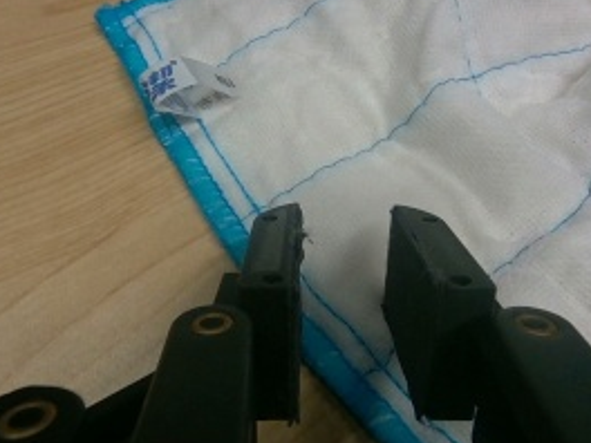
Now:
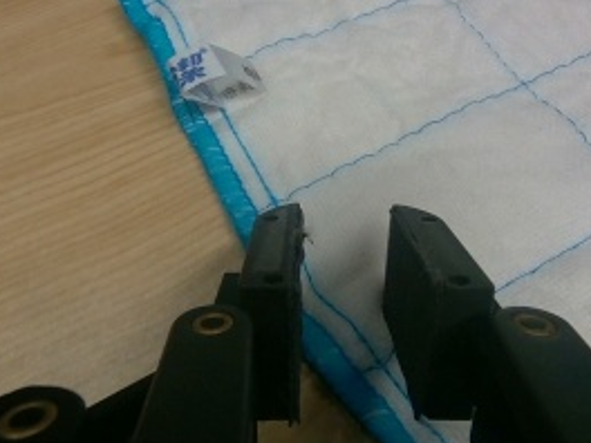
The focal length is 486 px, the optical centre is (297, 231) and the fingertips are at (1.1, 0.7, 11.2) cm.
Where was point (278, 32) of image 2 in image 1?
[247, 33]
